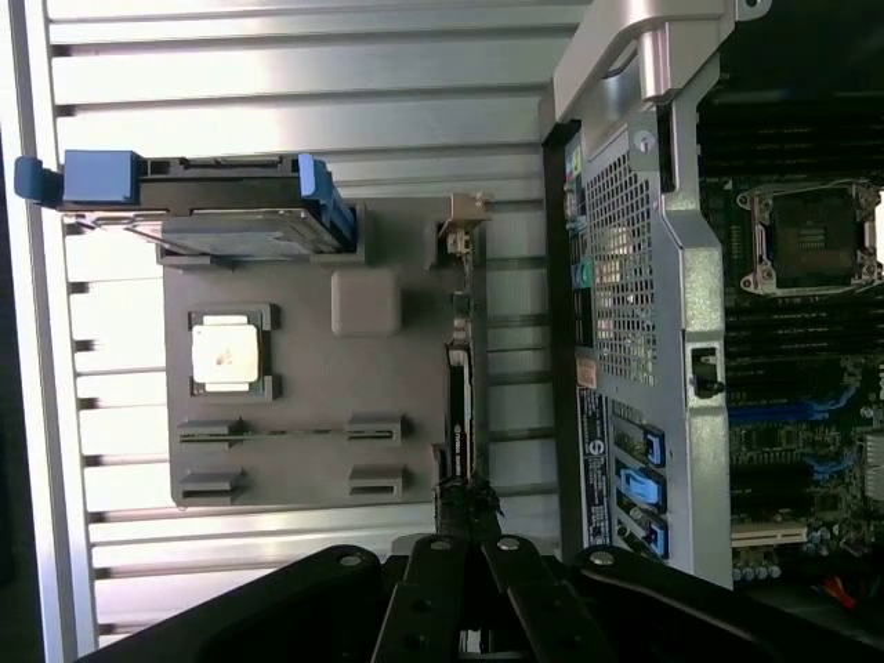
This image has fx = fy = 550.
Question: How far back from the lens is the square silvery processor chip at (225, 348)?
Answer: about 35.1 centimeters

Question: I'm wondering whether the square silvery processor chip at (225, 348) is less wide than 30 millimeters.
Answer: nope

